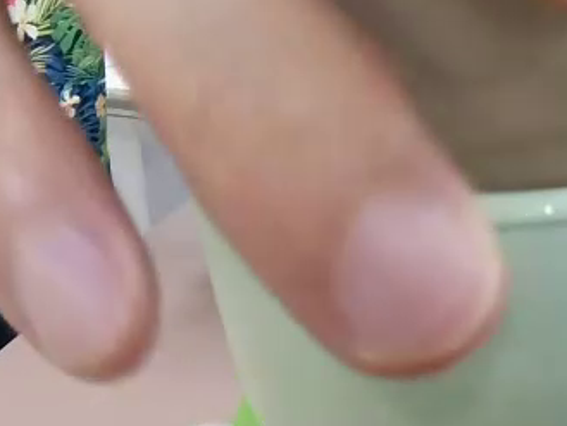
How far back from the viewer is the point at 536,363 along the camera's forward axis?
2.68 inches

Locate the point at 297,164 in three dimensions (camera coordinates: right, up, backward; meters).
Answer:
(0.001, 0.004, -0.047)

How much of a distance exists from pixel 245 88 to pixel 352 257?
0.050ft

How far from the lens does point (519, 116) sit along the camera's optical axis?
57 mm

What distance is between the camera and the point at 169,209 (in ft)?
7.626

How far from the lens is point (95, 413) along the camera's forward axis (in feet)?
1.276

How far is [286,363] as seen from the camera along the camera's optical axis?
0.251 ft

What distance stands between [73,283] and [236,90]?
0.073ft

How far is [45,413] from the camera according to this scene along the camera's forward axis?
38.7cm

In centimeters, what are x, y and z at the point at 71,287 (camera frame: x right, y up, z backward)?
(-1.9, -0.7, -5.3)

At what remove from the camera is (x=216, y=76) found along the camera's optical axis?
0.153ft

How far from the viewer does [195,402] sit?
0.400m

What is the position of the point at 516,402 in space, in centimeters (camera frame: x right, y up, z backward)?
(2.8, -2.4, -7.1)

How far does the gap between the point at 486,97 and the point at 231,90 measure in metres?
0.026

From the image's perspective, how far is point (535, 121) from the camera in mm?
58
